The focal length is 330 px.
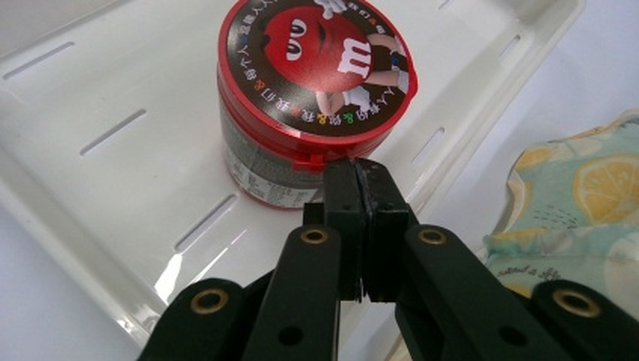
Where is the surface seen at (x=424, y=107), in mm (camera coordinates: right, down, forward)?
(65, -45, 202)

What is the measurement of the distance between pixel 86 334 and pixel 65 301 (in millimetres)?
17

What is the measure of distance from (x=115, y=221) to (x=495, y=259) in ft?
0.561

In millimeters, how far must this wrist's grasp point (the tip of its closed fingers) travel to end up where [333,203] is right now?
33

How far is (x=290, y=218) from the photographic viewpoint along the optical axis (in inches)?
6.35

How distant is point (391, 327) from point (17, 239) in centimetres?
16.9

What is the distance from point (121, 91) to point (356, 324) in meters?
0.165

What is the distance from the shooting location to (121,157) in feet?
0.511

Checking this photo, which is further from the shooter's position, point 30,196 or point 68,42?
point 68,42

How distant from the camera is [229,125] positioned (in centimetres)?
10.9

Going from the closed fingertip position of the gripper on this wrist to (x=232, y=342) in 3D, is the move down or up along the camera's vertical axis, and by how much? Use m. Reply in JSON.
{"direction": "down", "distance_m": 0.019}

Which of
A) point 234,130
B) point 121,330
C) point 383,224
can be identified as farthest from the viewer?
point 121,330

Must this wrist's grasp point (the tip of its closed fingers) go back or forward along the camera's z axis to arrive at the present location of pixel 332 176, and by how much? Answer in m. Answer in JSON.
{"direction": "back", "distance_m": 0.021}

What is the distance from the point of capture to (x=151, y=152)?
0.159 metres

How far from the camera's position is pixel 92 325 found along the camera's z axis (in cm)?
13.3

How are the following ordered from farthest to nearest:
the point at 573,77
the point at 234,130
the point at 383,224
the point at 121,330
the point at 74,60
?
1. the point at 573,77
2. the point at 74,60
3. the point at 121,330
4. the point at 234,130
5. the point at 383,224

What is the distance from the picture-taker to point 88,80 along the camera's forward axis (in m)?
0.166

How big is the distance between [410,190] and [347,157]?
0.092m

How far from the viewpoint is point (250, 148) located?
0.381 feet

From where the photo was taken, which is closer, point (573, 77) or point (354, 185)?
point (354, 185)

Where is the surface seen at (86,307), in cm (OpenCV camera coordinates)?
(-9.7, 5.3, 13.4)

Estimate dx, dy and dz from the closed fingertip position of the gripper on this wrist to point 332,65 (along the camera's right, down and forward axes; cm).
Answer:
(-0.5, -4.8, 0.0)

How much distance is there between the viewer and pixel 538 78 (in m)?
0.234

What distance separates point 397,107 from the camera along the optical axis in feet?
0.373

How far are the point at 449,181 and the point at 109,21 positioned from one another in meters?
0.211

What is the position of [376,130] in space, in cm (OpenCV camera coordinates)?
(1.7, -1.6, 10.1)

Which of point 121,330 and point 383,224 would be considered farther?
point 121,330
